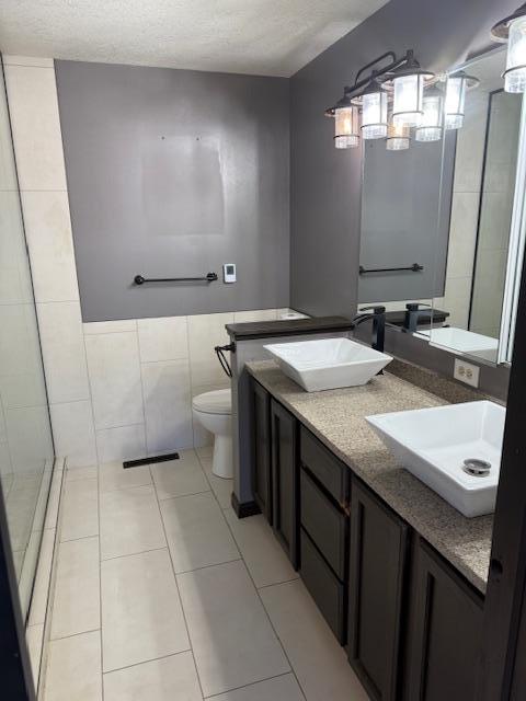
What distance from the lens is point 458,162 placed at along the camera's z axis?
6.00 feet

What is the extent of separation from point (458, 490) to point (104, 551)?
188 cm

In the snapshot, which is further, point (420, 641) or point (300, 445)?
point (300, 445)

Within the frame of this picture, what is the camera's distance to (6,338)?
210cm

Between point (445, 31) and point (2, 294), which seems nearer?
point (445, 31)

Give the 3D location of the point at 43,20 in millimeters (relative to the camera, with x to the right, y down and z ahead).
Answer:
(-973, -1462, 2137)

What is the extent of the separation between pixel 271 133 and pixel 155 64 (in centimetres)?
78

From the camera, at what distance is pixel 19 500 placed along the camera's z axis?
6.77 ft

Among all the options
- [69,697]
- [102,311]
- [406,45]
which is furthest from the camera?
[102,311]

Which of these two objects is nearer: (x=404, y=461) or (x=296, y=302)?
(x=404, y=461)

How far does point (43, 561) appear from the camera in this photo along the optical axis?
2.16 m

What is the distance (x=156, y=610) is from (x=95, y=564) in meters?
0.46

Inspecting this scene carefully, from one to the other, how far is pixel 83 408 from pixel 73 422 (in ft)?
0.36

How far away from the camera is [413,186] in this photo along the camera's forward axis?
2.11 m

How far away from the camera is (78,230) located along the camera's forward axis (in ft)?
9.30

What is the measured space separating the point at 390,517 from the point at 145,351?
2.22 metres

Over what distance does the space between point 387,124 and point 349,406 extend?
119 centimetres

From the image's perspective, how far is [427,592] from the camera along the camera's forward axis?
3.65 ft

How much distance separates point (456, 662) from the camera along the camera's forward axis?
3.40ft

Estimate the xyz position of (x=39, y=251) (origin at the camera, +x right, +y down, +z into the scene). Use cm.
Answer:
(-128, -57, 278)

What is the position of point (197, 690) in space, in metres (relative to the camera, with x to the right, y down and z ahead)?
(-0.22, 1.15, 1.63)

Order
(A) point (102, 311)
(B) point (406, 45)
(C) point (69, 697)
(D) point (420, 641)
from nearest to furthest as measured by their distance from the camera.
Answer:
(D) point (420, 641), (C) point (69, 697), (B) point (406, 45), (A) point (102, 311)

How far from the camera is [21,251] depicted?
2.61 meters
